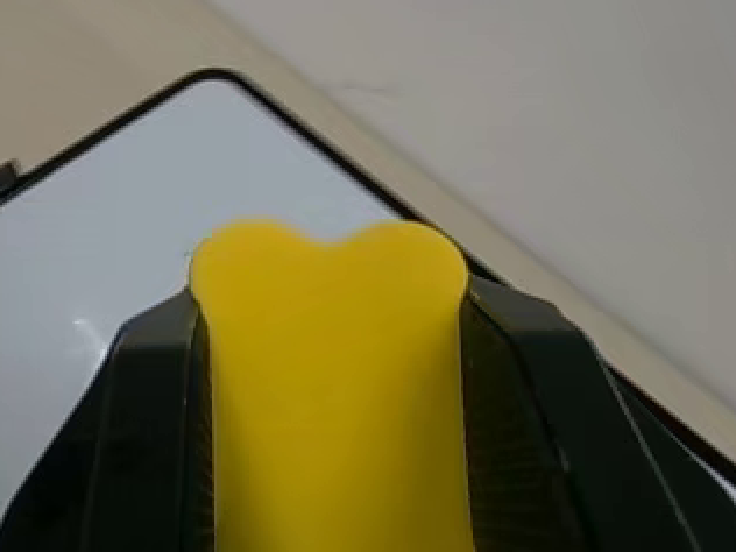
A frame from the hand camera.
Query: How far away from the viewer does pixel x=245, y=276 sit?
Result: 9.5cm
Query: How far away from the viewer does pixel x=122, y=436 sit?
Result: 6.8cm
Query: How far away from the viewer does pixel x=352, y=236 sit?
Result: 9.9cm
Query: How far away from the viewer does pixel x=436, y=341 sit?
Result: 9.5cm
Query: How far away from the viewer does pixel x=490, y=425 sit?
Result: 8.5cm
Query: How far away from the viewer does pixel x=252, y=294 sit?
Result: 9.4cm
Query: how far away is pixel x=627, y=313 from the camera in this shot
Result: 62.5cm
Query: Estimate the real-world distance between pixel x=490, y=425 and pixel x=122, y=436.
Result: 3.4cm
